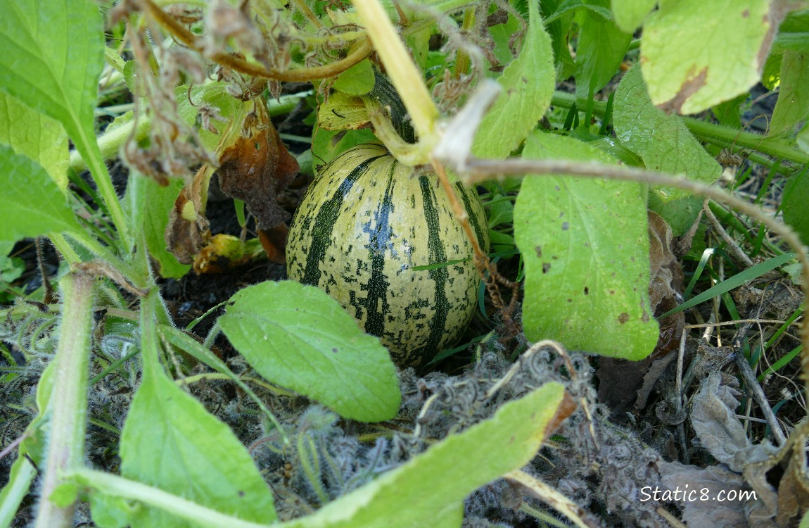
The distance from the round squash fruit located at x=387, y=248 to the broad green leaf located at x=585, y=257 is 14.2 centimeters.
The distance from the wilted brown leaf located at x=257, y=167 to the point at x=316, y=225 is 6.9 centimeters.
The distance from the point at x=627, y=194 to the point at x=3, y=65 is 33.9 centimeters.
